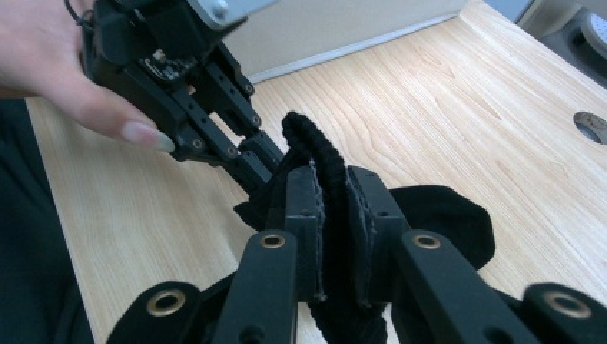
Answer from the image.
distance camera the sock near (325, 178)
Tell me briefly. Estimated at 102 mm.
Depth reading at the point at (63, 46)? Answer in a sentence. I'd say 151 mm.
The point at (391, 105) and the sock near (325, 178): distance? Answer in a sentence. It comes to 253 mm.
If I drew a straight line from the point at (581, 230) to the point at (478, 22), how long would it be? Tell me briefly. Roughly 315 mm.
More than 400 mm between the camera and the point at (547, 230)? no
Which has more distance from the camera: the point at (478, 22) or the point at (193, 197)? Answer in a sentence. The point at (478, 22) is the farther one.
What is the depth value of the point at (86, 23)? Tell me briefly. Close to 149 mm.
